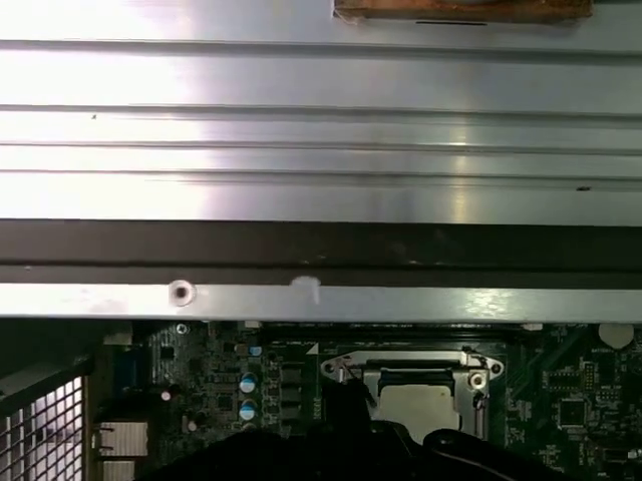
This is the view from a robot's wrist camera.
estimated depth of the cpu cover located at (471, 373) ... 8.6 inches
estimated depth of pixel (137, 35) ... 9.5 inches
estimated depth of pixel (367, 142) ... 9.9 inches
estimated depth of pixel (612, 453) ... 8.8 inches
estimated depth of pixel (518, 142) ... 10.0 inches
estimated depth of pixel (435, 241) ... 2.8 inches
